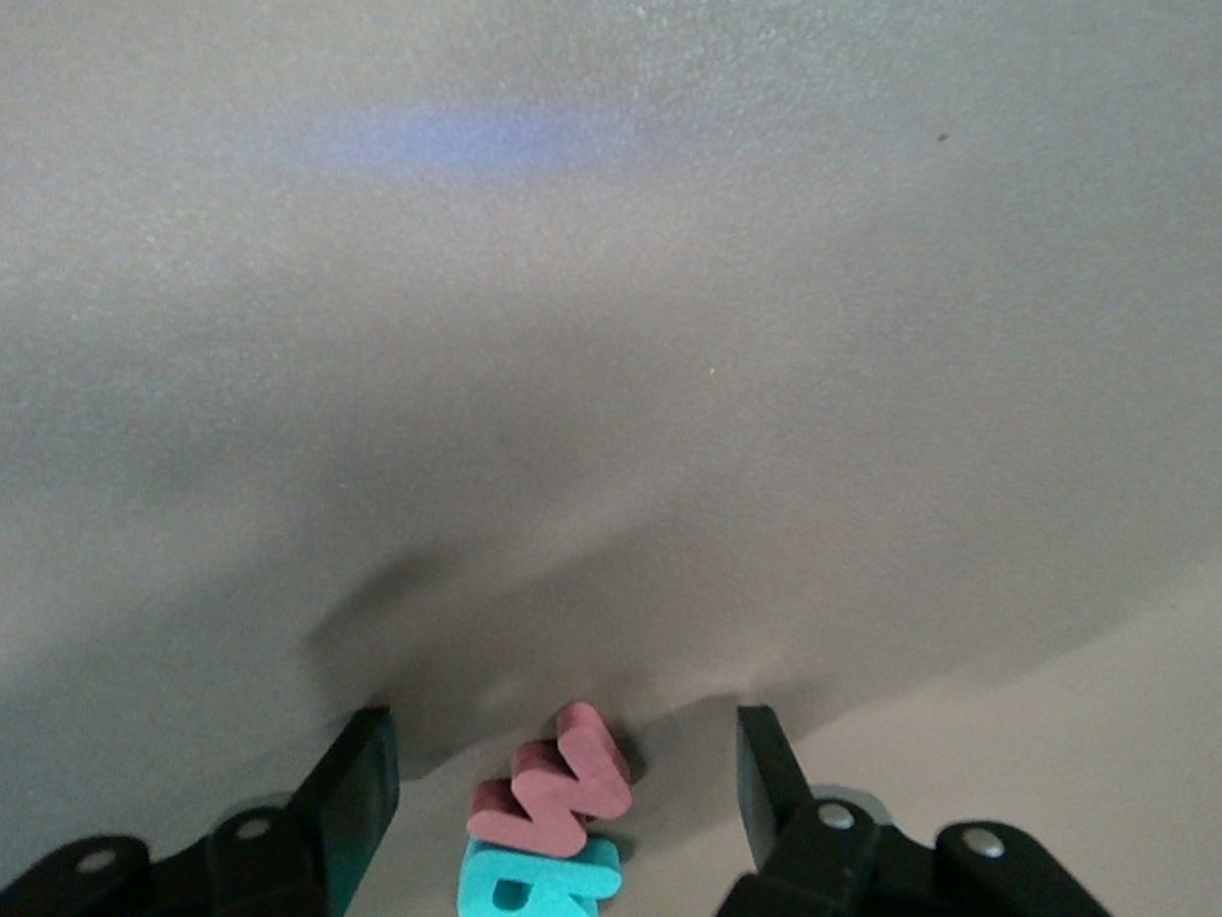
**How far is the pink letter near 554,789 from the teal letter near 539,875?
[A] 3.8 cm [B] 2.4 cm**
B

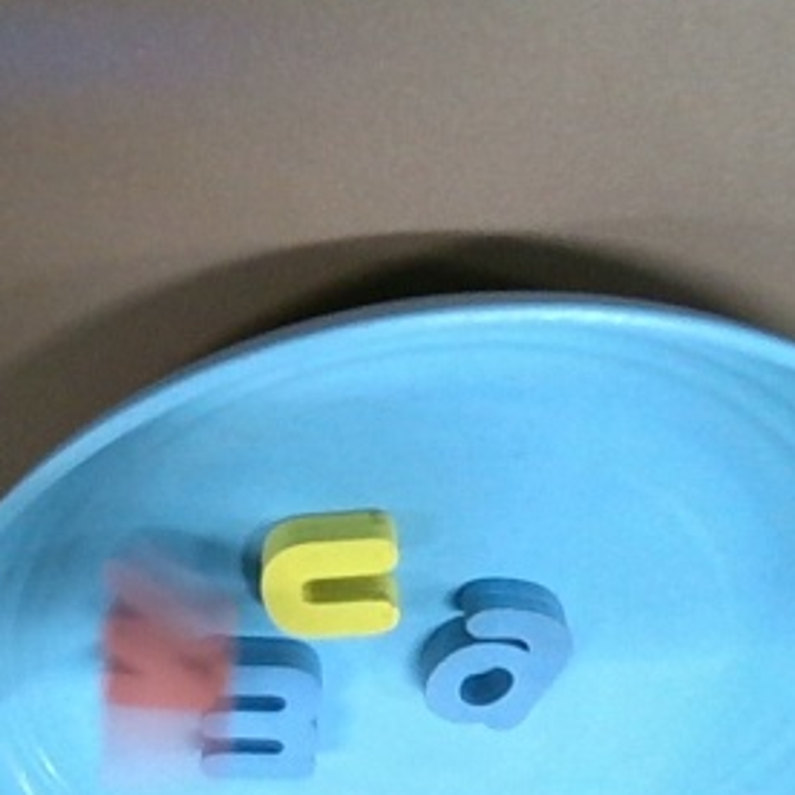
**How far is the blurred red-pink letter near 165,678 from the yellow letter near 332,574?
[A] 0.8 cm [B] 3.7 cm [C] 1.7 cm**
B

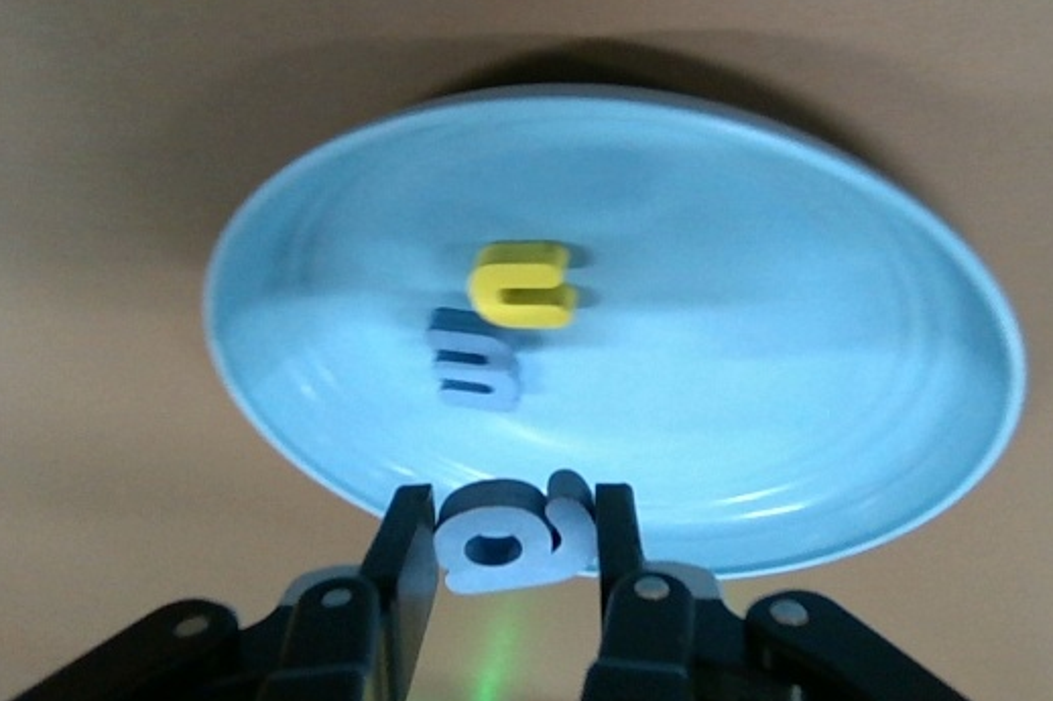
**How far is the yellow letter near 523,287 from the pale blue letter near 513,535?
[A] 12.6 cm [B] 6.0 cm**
B

